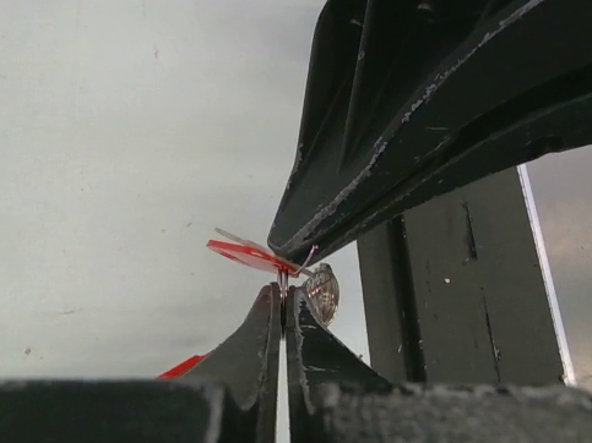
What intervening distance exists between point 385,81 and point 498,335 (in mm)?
326

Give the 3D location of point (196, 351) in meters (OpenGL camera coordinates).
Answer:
(-0.073, -0.096, -0.347)

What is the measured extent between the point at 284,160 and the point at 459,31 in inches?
12.17

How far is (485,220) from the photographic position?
42.1 cm

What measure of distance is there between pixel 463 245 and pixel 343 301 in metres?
0.118

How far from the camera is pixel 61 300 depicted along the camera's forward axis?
0.344m

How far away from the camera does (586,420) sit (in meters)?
0.033

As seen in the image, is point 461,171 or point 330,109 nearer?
point 461,171

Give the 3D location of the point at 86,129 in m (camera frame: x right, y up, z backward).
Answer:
(-0.172, 0.076, -0.392)

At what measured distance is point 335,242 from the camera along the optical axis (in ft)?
0.467

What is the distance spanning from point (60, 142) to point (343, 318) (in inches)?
10.54

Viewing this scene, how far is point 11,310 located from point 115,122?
167 millimetres

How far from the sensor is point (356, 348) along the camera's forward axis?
0.370 metres

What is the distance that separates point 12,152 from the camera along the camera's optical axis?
37.5cm

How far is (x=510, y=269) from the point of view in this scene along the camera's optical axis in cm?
40.9

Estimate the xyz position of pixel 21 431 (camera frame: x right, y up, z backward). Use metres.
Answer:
(-0.019, -0.014, -0.032)

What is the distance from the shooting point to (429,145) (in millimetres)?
115

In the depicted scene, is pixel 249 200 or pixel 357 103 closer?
pixel 357 103

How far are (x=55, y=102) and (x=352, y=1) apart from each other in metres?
0.340

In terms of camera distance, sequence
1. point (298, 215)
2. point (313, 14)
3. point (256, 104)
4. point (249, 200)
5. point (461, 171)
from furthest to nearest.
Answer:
point (313, 14), point (256, 104), point (249, 200), point (298, 215), point (461, 171)

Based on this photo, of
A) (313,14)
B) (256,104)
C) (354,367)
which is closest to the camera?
(354,367)

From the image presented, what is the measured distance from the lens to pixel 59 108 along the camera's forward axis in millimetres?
393

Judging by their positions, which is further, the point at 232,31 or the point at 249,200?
the point at 232,31
